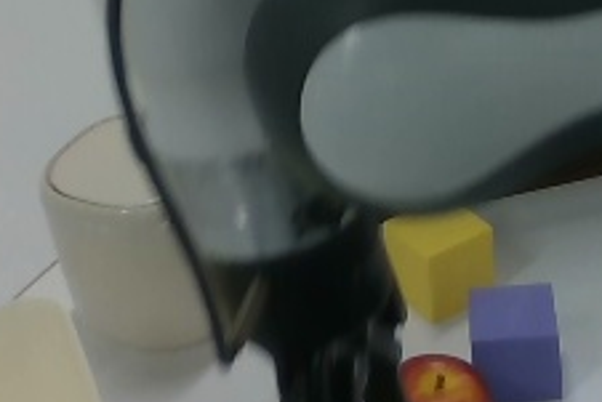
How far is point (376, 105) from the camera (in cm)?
49.7
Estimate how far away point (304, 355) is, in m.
0.675
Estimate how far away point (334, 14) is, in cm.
49.6
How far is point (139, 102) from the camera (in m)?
0.634
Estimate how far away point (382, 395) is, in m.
0.788
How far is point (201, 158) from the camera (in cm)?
62.2
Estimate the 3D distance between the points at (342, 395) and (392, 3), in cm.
25.8
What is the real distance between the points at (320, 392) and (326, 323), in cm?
3.3
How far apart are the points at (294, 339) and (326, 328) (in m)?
0.014
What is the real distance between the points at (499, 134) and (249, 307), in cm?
20.0
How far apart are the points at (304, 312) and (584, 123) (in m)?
0.195
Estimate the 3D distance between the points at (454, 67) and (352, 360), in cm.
24.0
